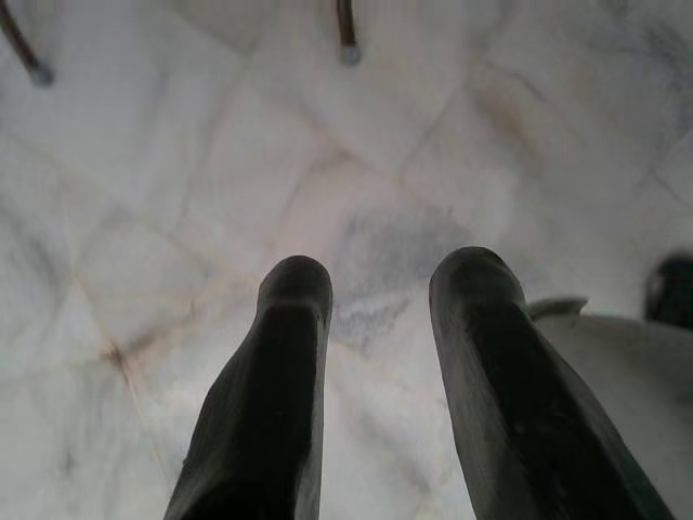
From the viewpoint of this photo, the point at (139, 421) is 64.3 centimetres away.
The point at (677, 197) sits 54.8 centimetres from the camera.
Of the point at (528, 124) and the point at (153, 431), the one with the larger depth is the point at (153, 431).
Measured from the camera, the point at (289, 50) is 57.1 centimetres away.
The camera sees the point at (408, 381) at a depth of 59.7 centimetres.
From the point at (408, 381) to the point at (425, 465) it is 11.9 centimetres.
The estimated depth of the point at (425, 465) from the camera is 60.3 centimetres.
